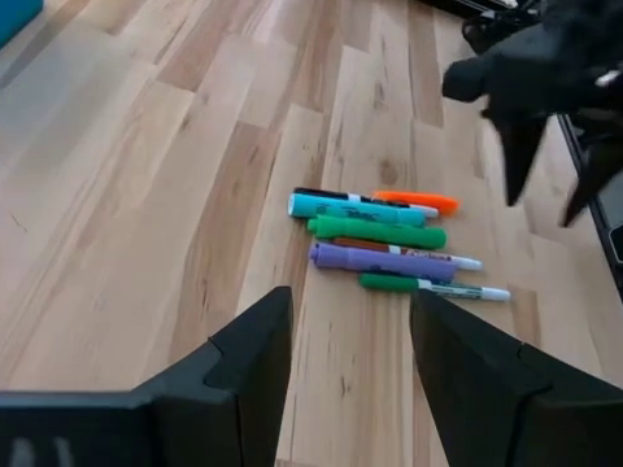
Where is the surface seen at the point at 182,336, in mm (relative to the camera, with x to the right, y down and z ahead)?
(-82, 66, 270)

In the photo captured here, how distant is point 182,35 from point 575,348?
0.483 meters

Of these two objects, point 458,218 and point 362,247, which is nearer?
point 362,247

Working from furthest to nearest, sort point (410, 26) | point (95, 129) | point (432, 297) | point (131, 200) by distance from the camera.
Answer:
point (410, 26)
point (95, 129)
point (131, 200)
point (432, 297)

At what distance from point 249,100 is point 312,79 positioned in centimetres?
8.6

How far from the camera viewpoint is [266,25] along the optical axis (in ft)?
1.641

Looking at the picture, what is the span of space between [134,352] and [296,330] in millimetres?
104

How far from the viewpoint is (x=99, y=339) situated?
255 millimetres

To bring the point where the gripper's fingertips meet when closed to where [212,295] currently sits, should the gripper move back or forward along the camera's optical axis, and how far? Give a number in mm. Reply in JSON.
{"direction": "forward", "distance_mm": 182}

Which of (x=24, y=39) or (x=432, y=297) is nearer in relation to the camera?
(x=432, y=297)

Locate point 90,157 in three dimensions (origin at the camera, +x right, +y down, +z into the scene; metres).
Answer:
(-0.170, -0.058, 0.326)

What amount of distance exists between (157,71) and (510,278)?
1.253 ft

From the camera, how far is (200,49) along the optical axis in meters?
0.439

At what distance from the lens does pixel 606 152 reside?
0.260m

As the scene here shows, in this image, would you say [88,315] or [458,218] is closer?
[88,315]

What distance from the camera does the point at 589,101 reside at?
260mm

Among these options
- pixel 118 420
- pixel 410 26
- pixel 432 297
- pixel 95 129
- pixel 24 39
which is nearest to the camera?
pixel 118 420

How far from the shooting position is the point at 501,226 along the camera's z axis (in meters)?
0.416

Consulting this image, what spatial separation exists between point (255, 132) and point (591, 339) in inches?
13.98

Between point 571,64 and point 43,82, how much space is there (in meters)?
0.390

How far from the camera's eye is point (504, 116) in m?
0.300

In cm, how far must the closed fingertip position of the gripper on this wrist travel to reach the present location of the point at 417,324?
1.6

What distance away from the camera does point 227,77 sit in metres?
0.426

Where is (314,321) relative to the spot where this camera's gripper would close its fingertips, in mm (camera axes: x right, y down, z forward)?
(-10, 43, 192)

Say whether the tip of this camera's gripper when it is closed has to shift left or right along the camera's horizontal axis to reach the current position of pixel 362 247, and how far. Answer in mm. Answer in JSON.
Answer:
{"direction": "right", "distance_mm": 29}

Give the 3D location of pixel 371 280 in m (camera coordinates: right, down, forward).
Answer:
(0.047, 0.037, 0.324)

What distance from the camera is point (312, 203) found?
342 millimetres
